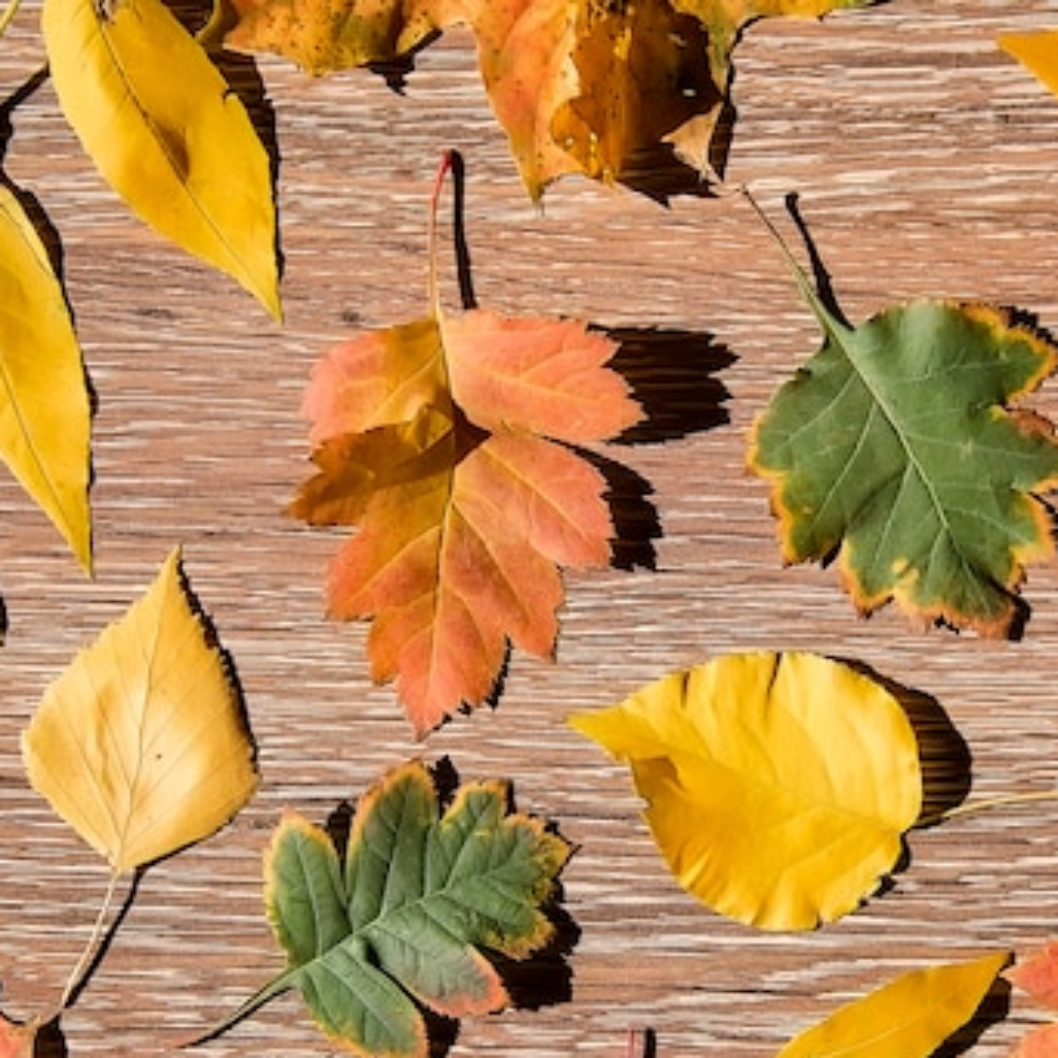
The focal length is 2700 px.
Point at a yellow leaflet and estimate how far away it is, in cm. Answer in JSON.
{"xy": [1, 335], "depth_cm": 53.3}
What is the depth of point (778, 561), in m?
0.53
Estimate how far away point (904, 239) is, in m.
0.53
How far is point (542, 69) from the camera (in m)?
0.52
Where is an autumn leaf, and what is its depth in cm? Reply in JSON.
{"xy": [406, 911], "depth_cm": 52.9}
